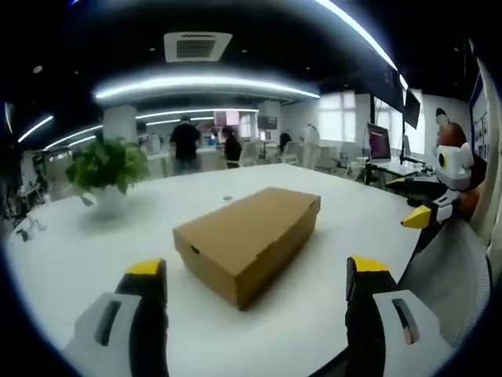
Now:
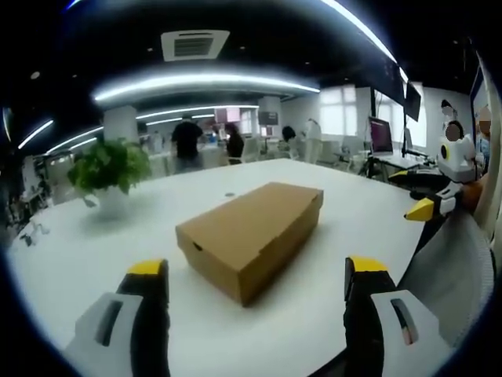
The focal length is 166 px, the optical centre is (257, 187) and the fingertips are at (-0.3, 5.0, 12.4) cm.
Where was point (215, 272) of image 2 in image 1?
[212, 275]
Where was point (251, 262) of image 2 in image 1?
[248, 266]
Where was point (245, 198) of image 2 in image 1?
[242, 202]
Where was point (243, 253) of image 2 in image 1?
[240, 257]
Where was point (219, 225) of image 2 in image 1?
[216, 230]
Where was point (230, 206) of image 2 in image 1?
[228, 210]
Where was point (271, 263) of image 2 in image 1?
[269, 267]
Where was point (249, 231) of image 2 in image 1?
[246, 236]
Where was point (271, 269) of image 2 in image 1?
[269, 273]
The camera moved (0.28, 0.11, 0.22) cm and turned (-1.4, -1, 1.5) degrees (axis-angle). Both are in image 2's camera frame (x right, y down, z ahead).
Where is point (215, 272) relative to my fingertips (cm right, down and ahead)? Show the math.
In image 1: (212, 275)
Lens distortion: too large to triangulate
Depth ≈ 20.5 cm
Right of the camera ≈ -5.8 cm
Down from the camera ≈ 11.8 cm
From the fingertips = (right, down, depth) − fingertips = (-5.8, 11.8, 20.5) − (-0.3, 5.0, 12.4) = (-5.5, 6.8, 8.1) cm
Would closing now pinch that exact spot? no
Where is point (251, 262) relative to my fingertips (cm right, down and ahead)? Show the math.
In image 1: (248, 266)
Lens distortion: small
Without the rotation = (248, 266) rotated by (1.4, 1, -1.5) degrees = (253, 261)
Disparity in x = 253 − 251 = 2 px, too small to triangulate
Depth ≈ 18.1 cm
Right of the camera ≈ -0.7 cm
Down from the camera ≈ 8.9 cm
From the fingertips = (right, down, depth) − fingertips = (-0.7, 8.9, 18.1) − (-0.3, 5.0, 12.4) = (-0.4, 3.9, 5.7) cm
Would closing now pinch that exact spot? no
